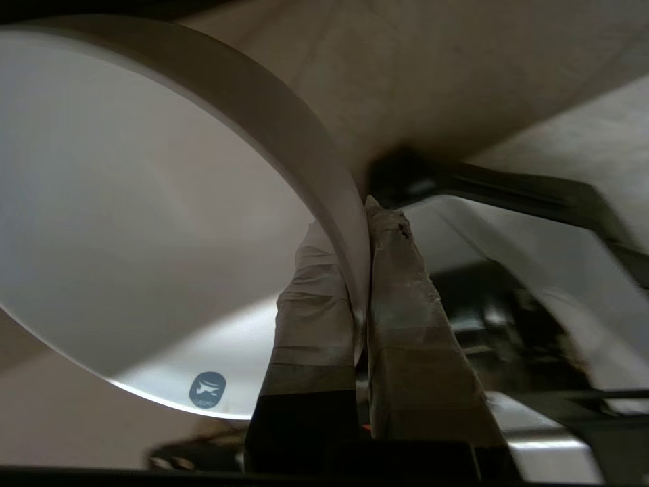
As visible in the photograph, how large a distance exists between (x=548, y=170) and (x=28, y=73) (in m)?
0.67

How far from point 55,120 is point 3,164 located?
22 mm

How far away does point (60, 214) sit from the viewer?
0.15m

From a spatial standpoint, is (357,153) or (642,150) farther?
(357,153)

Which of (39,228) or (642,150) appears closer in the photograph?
(39,228)

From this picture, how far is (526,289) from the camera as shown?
486 mm

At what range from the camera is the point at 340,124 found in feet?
2.32

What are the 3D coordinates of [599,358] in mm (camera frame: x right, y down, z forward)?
(323, 135, 507)

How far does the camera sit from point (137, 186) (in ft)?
0.50

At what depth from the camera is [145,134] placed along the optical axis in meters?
0.14

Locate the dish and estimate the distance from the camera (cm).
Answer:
[88,223], 15.4 cm

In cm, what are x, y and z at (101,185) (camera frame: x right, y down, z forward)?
(-7.7, -2.0, 14.9)

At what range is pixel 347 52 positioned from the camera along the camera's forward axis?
639 mm

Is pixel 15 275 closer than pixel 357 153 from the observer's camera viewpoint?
Yes

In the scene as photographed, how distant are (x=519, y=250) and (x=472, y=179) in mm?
89

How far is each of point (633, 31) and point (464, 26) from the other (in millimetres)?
195

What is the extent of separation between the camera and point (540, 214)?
431 millimetres

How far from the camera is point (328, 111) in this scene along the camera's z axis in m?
0.70
